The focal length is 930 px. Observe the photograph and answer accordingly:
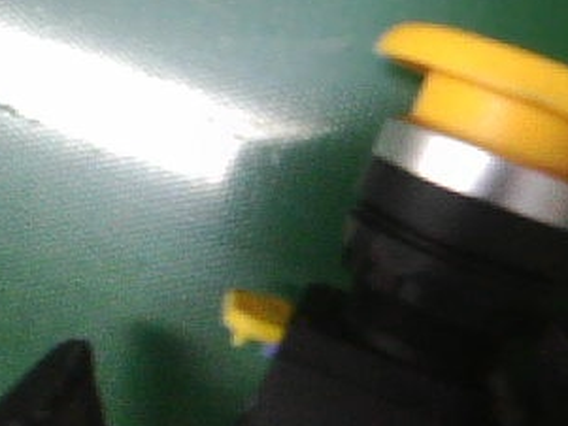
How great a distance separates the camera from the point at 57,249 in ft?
0.478

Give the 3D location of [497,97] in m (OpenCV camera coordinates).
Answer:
(0.026, -0.014, 0.110)

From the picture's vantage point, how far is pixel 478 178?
0.352ft

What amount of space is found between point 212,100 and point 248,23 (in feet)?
0.043

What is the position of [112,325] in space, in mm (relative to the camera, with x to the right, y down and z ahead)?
(-26, 17, 146)

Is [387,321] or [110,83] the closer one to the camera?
[387,321]

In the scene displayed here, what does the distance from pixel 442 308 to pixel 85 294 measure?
6.2 centimetres

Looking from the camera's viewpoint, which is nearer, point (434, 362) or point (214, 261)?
point (434, 362)

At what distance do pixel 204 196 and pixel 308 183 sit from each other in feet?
0.053

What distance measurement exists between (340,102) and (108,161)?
0.122 feet

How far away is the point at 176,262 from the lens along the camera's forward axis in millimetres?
144

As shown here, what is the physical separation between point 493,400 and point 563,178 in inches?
1.09

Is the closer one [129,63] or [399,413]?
[399,413]

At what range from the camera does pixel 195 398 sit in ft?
0.475

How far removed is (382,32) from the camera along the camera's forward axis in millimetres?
140

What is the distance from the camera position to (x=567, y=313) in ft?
0.459

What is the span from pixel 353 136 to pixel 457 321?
42 mm

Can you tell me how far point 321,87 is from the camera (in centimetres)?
14.2

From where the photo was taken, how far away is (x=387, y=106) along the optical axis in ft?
0.461

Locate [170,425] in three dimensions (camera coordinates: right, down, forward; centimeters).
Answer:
(-1.7, 3.2, 14.5)

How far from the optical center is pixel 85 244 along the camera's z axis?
0.145 metres
